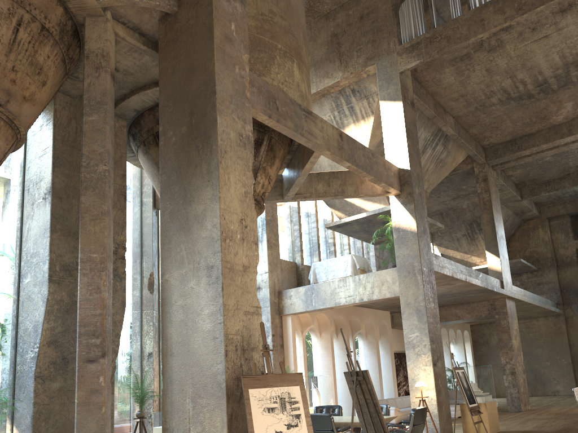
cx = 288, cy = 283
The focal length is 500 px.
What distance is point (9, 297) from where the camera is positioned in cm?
3812

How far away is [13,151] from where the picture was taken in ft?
23.1

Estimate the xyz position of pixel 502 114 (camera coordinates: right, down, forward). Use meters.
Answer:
(6.78, -5.38, 15.73)

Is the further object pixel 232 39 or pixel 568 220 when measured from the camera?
pixel 568 220

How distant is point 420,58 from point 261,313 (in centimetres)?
911

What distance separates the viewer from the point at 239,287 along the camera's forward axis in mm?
5617

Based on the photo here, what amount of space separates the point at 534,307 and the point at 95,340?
19336mm

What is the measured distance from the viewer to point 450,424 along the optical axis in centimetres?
1109

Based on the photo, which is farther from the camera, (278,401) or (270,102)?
(270,102)

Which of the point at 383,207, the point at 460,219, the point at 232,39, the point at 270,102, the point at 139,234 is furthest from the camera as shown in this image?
the point at 139,234

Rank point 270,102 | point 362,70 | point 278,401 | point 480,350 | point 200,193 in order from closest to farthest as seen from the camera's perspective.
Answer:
1. point 278,401
2. point 200,193
3. point 270,102
4. point 362,70
5. point 480,350

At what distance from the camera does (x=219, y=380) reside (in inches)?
208

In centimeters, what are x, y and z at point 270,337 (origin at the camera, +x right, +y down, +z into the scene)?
(-53, 151, 1392)

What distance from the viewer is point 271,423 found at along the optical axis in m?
4.95

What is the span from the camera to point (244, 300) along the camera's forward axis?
222 inches

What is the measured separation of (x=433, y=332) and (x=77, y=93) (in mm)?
8534

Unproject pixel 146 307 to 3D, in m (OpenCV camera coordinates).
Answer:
(-3.23, 0.55, 11.24)

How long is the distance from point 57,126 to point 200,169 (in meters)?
3.65

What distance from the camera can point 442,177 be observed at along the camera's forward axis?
58.8 ft

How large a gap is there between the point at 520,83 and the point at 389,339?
31.1 feet

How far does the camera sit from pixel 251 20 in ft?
28.2

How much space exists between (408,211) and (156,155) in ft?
19.3
